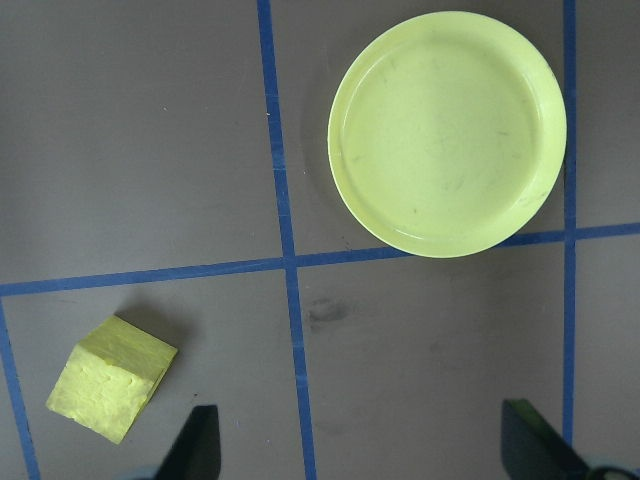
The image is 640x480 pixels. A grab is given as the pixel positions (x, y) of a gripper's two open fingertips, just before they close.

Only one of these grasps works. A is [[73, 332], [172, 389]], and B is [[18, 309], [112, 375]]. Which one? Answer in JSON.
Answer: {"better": "A", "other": "finger_hits_object"}

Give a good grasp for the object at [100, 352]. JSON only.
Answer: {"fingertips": [[66, 349], [164, 400]]}

